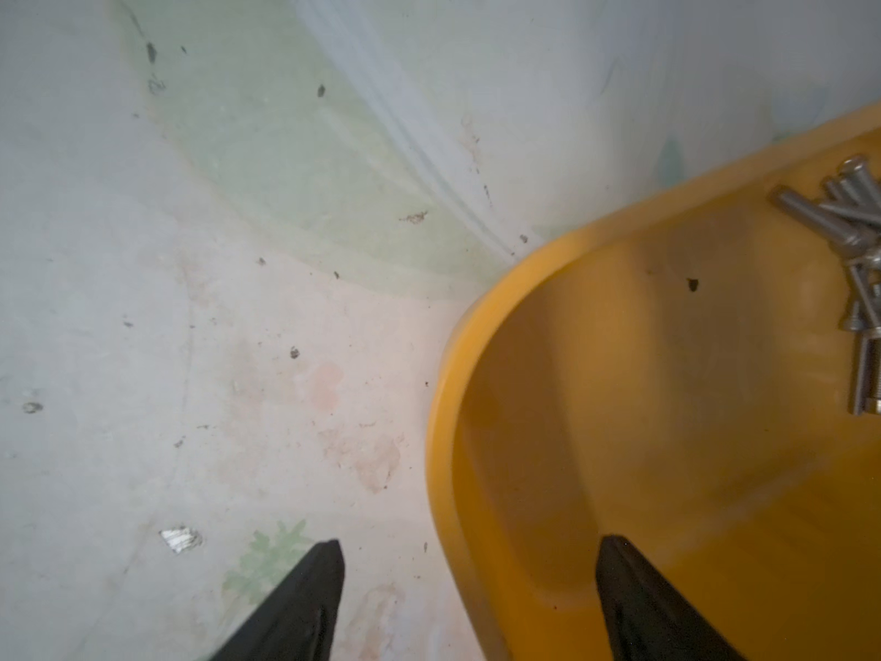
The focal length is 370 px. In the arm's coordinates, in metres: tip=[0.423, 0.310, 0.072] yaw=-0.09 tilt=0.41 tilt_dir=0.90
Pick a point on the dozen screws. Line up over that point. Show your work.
Dozen screws: pixel (876, 274)
Going straight down, the gripper lands at: (429, 459)
Gap right in the image ≈ 0.218 m
Gap up in the image ≈ 0.072 m
Image right, in the arm's axes = (cos(yaw), sin(yaw)) = (cos(-0.09), sin(-0.09)) = (0.996, -0.090)
Image up, in the arm's axes = (-sin(yaw), cos(yaw)) = (0.090, 0.996)
Move = gap right × image right + gap up × image up = 0.218 × (0.996, -0.090) + 0.072 × (0.090, 0.996) = (0.224, 0.052) m
Goal = tip + move = (0.423, 0.310) + (0.224, 0.052) = (0.647, 0.362) m
Distance to move = √(0.224² + 0.052²) = 0.230 m
Lined up before the move (within 0.02 m)? 0.230 ≥ 0.02, so no
